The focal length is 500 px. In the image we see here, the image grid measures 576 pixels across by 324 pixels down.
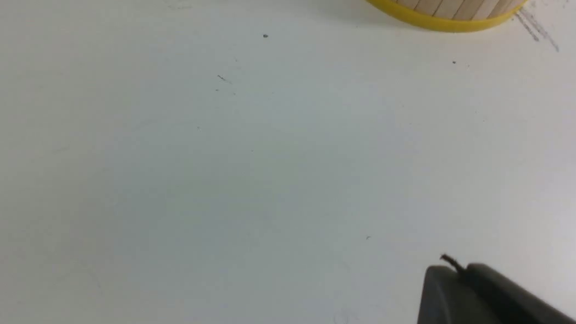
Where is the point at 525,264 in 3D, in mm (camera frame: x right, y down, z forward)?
(181, 78, 388)

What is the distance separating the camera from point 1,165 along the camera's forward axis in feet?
1.163

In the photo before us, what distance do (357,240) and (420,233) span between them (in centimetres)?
5.1

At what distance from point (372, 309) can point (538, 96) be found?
265 mm

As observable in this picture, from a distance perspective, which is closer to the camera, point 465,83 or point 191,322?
point 191,322

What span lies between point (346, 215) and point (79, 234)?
7.65 inches

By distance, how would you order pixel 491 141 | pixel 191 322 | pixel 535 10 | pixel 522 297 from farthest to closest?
pixel 535 10
pixel 491 141
pixel 191 322
pixel 522 297

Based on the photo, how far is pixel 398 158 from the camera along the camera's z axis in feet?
1.354

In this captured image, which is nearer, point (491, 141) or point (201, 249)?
point (201, 249)

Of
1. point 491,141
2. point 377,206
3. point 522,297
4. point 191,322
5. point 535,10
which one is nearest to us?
point 522,297

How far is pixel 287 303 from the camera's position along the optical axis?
1.119ft

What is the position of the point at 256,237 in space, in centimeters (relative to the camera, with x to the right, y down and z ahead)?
(-2.3, 5.5, 36.0)

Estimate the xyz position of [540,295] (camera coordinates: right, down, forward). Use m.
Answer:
(0.188, 0.100, 0.378)

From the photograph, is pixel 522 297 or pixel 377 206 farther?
pixel 377 206

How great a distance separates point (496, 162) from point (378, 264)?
0.478 ft

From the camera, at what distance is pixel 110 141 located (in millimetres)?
377

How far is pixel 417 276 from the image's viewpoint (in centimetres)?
36.7

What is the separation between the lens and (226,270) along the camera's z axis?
34.5 cm

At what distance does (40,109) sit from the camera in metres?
0.381

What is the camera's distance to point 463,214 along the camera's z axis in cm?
39.8

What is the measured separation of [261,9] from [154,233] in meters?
0.235

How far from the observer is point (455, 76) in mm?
465

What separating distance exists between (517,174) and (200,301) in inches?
11.02
